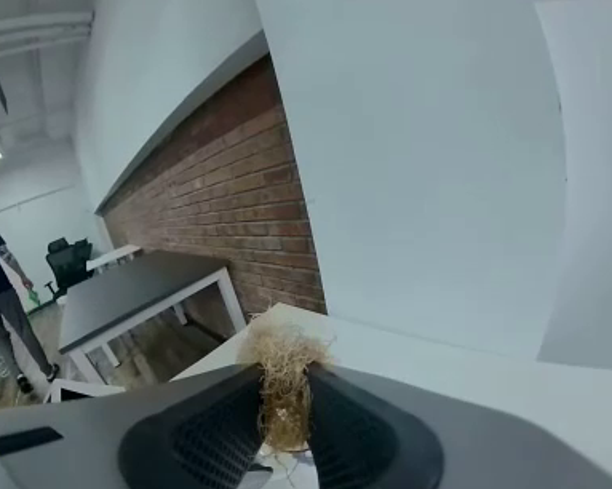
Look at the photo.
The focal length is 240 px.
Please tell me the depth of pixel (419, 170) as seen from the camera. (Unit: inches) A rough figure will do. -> around 12 in
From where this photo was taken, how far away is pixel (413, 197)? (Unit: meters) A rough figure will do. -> around 0.31 m
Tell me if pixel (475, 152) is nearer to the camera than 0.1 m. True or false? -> false
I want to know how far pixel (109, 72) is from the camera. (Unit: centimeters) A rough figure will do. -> around 95 cm
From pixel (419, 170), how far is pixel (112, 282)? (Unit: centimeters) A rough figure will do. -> around 151 cm
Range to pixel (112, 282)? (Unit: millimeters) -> around 1111 mm
